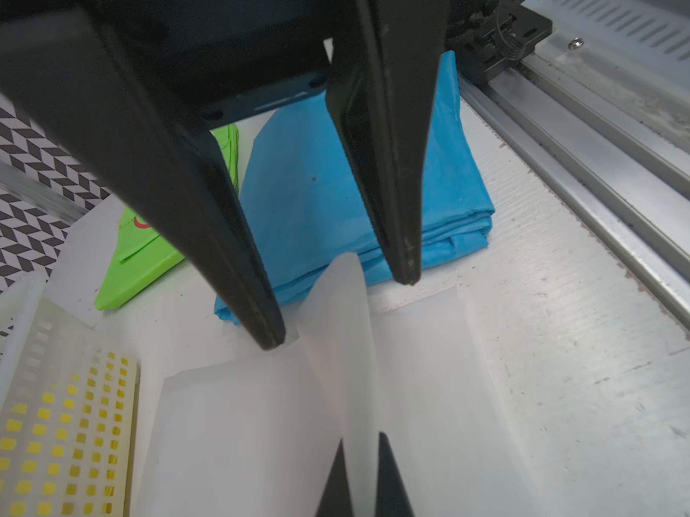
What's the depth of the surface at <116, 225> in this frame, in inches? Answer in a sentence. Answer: The surface at <116, 225> is at a depth of 18 inches.
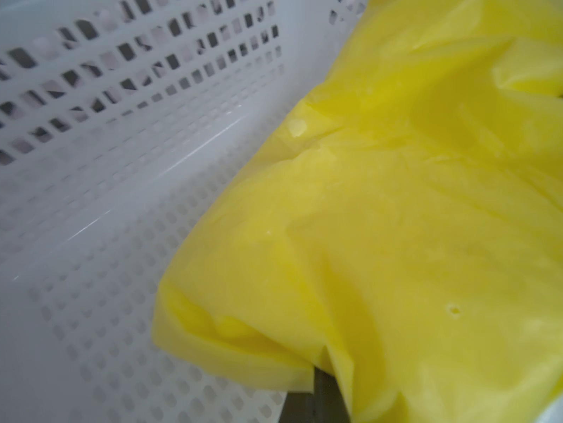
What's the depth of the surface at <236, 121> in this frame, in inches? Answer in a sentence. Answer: The surface at <236, 121> is at a depth of 9 inches.
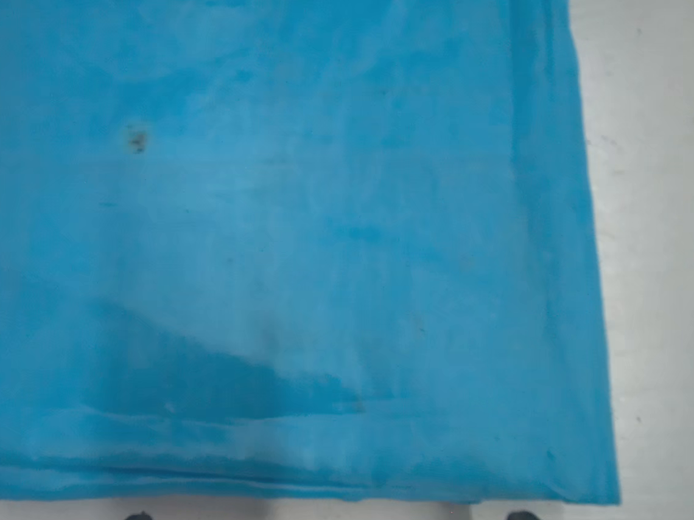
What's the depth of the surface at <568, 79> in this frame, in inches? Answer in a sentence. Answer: The surface at <568, 79> is at a depth of 5 inches.
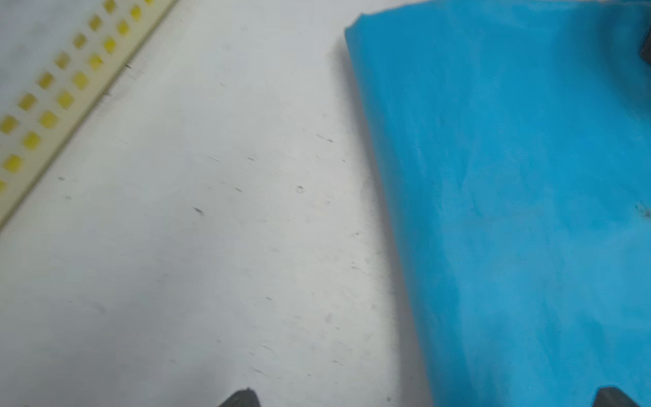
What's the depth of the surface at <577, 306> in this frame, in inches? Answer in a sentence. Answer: The surface at <577, 306> is at a depth of 5 inches.
